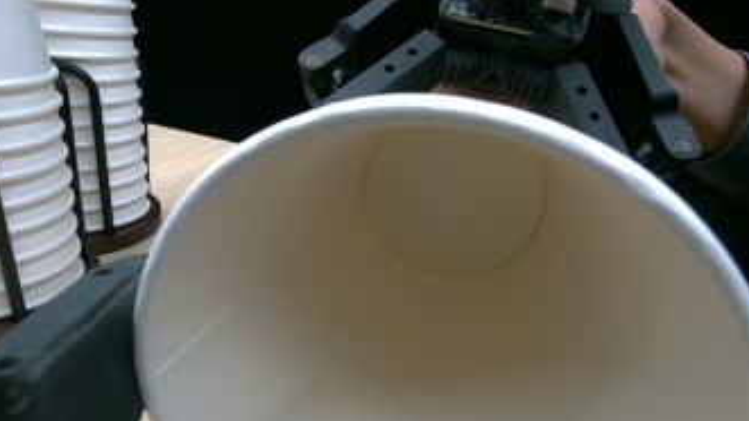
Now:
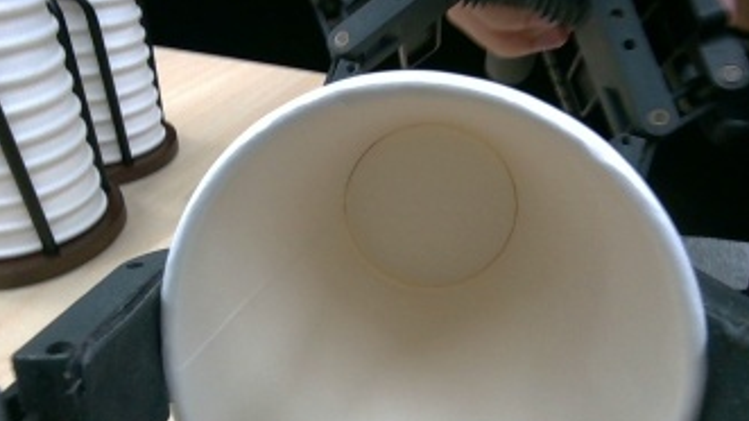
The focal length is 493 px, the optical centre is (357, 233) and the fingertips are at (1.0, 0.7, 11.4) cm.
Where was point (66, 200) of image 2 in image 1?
[44, 267]
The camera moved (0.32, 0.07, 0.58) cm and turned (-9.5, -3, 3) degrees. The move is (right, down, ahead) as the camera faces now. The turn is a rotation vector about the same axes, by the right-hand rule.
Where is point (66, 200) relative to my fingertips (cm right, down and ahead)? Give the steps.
Match in image 1: (44, 267)
Lens distortion: small, but the shift is too small to rely on once the turn is undone
Depth ≈ 26.7 cm
Right of the camera = (x - centre x) * depth / focal length = (66 - 357) * 26.7 / 493 = -15.8 cm
Down from the camera = (y - centre y) * depth / focal length = (200 - 233) * 26.7 / 493 = -1.8 cm
From the fingertips = (right, down, depth) - fingertips = (-15.8, -1.8, 26.7) - (1.0, 0.7, 11.4) = (-16.8, -2.5, 15.3) cm
Between the fingers? no
